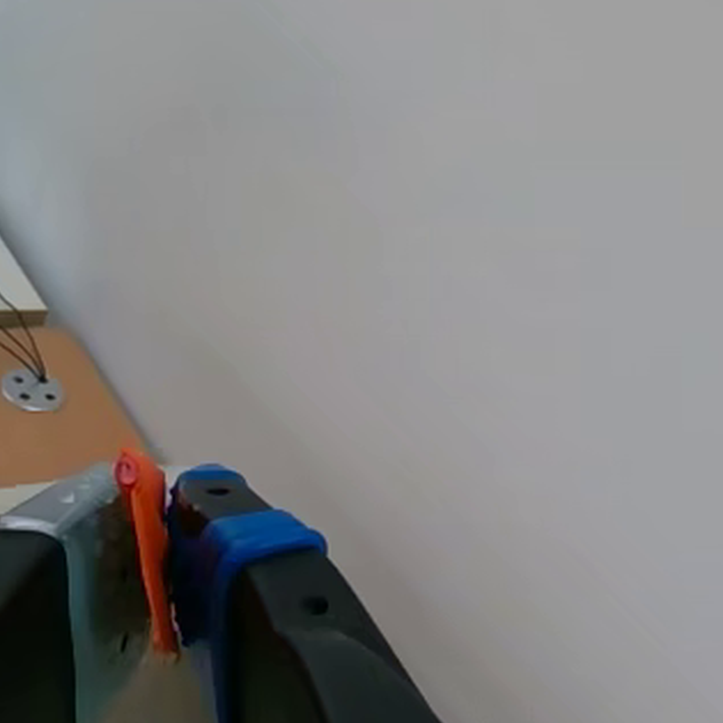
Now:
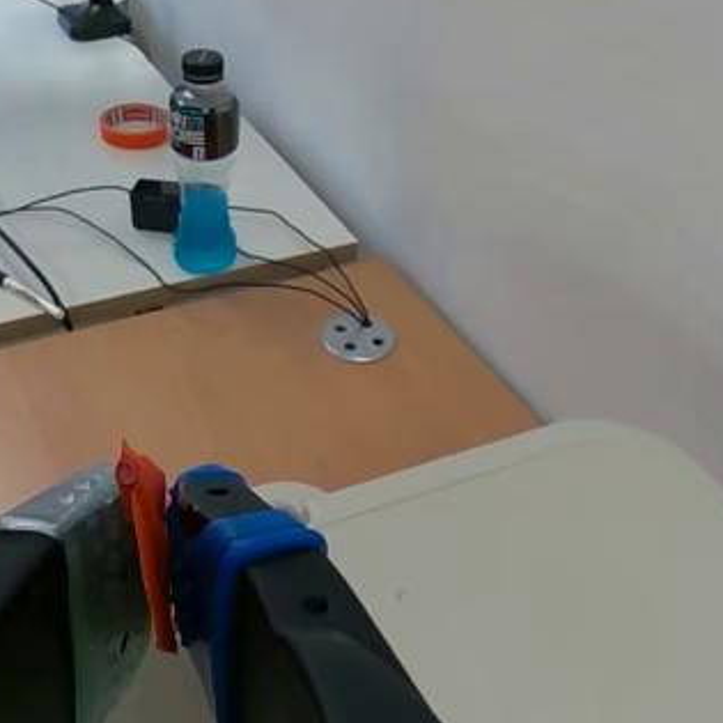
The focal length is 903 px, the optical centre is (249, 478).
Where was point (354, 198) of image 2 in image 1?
[50, 272]
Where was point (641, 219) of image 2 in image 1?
[262, 332]
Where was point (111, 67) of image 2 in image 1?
out of view
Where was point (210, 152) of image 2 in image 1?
out of view
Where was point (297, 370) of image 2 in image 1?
out of view
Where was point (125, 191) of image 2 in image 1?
out of view
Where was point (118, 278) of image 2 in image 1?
out of view
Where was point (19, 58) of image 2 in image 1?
out of view
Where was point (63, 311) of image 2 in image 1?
out of view
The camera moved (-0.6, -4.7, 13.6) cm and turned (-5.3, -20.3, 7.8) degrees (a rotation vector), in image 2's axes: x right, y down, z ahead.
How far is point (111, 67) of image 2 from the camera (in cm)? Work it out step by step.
Same point in image 1: out of view, so can't triangulate
Depth: about 128.8 cm
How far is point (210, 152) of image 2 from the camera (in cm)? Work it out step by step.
Same point in image 1: out of view, so can't triangulate
Depth: about 86.8 cm
